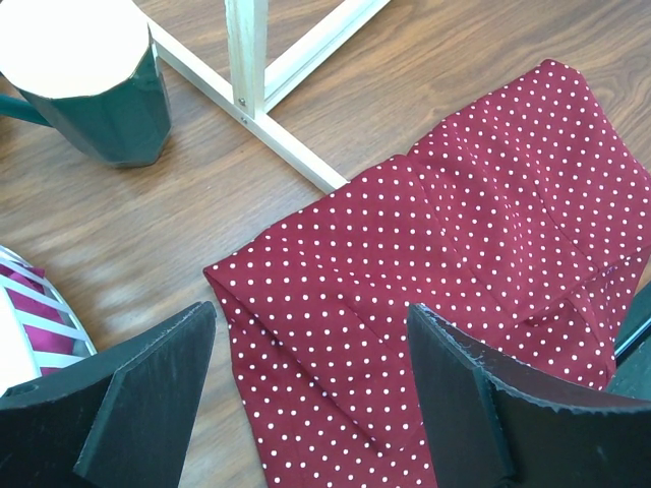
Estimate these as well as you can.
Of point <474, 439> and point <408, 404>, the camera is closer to point <474, 439>.
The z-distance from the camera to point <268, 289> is 28 cm.
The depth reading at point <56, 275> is 29 cm.
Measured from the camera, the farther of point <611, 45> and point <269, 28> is point <611, 45>.
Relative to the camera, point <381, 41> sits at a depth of 40 cm.
